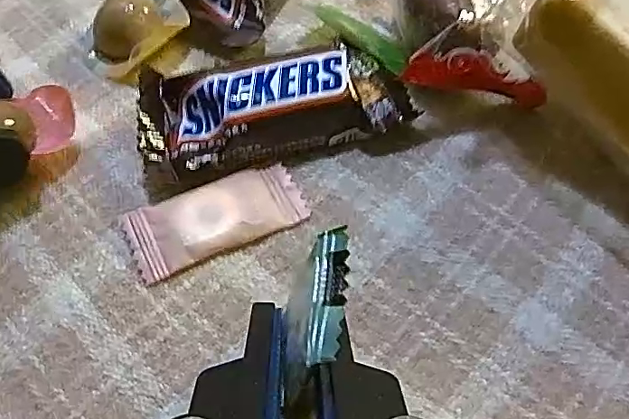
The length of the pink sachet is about 0.049 m.
